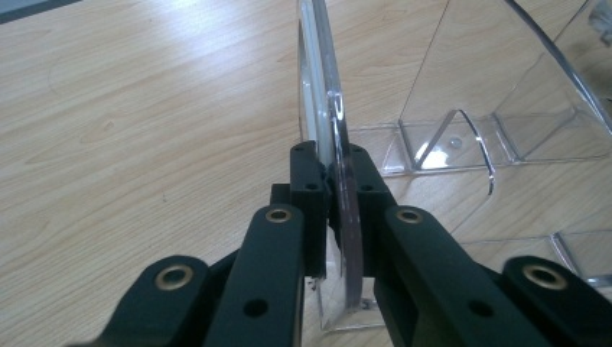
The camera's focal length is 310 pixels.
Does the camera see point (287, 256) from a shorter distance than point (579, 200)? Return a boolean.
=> true
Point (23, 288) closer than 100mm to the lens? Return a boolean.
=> false
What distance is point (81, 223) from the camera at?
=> About 210mm from the camera.
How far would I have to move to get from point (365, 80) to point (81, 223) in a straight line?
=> That's roughly 246mm.
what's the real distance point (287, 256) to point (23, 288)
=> Around 215mm.
